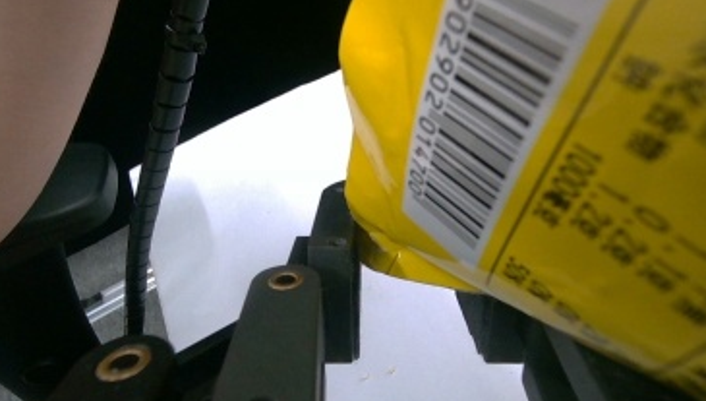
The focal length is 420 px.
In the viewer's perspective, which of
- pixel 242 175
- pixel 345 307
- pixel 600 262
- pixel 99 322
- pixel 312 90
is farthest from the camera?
pixel 99 322

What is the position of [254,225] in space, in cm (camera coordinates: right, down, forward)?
(-7.0, 1.8, 30.4)

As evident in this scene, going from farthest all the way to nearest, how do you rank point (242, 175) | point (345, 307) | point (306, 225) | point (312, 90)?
1. point (312, 90)
2. point (242, 175)
3. point (306, 225)
4. point (345, 307)

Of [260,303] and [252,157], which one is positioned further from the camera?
[252,157]

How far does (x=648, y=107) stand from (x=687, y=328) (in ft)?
0.088

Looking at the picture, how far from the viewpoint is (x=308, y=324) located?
2.55 inches

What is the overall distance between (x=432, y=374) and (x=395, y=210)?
152 millimetres

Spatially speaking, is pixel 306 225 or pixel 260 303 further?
pixel 306 225

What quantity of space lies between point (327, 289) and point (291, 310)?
1.6 cm

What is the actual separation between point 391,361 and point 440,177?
17.0cm

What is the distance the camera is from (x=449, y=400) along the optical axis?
0.192 metres

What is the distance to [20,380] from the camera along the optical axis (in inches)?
12.72

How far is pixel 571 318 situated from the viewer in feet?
0.190

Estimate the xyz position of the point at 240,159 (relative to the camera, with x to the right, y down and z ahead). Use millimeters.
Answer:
(-94, -34, 359)

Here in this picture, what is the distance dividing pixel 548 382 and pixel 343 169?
0.260 metres

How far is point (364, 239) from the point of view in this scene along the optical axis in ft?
0.304

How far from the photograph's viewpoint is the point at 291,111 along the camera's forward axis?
39.0 cm

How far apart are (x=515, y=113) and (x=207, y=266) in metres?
0.272

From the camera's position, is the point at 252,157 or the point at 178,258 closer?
the point at 178,258

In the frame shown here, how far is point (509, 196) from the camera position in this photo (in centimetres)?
5.6

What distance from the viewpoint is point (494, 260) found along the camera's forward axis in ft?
0.207

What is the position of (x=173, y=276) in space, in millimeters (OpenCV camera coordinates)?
(-122, 51, 291)

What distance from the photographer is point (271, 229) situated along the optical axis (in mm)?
297
